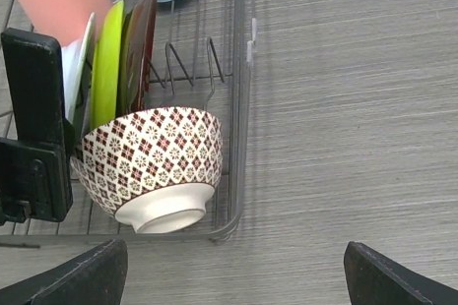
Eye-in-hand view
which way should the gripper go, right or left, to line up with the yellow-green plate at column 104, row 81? Left
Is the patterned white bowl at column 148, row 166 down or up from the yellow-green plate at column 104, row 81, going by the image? Down
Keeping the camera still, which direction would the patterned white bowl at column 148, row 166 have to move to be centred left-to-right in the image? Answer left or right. Right
